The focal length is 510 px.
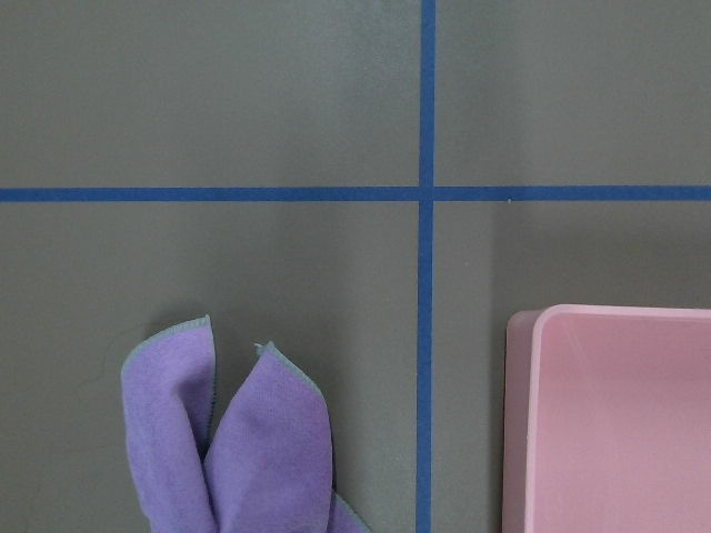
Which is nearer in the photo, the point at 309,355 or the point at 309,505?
the point at 309,505

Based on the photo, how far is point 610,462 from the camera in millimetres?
339

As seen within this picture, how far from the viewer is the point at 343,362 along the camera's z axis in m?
0.35

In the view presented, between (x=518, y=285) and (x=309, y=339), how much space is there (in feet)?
0.48

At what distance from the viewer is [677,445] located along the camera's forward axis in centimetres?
33.6

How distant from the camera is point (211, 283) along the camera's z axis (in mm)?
364

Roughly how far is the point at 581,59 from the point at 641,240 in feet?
0.42

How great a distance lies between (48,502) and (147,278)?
0.18 m

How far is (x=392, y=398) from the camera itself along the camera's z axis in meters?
0.35

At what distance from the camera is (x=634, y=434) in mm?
338

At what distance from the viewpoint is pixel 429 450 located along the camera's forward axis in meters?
0.35

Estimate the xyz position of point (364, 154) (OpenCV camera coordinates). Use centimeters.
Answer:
(0.6, -7.7, 35.8)

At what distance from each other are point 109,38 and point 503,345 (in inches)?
14.07

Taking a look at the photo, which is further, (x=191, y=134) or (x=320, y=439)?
(x=191, y=134)

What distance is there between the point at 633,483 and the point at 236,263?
0.31 m

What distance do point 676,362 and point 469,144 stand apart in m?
0.20

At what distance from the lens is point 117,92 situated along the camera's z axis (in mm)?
372

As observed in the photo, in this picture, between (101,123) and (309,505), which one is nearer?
(309,505)

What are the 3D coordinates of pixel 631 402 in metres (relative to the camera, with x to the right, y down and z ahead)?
(0.182, 0.091, 0.339)

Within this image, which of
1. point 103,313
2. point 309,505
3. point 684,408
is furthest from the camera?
point 103,313

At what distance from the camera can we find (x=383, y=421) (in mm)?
352

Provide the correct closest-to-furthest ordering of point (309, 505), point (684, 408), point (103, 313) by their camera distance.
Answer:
point (309, 505)
point (684, 408)
point (103, 313)

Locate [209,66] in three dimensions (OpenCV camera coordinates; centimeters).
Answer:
(-10.5, -14.2, 36.8)
